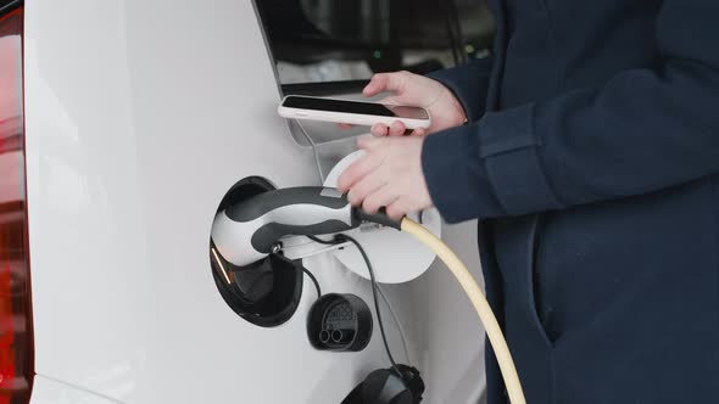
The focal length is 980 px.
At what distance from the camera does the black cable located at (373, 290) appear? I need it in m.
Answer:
Roughly 1.033 metres from the viewpoint.
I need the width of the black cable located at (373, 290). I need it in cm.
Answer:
It's about 0.6 centimetres across.
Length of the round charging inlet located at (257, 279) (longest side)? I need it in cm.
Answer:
My estimate is 14.8 centimetres.
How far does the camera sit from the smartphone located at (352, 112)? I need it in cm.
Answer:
I'd estimate 95.4 centimetres.
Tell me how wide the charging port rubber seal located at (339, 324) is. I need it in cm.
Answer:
roughly 6.6 centimetres
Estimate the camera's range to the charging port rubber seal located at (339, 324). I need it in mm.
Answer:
Estimated at 992 millimetres.
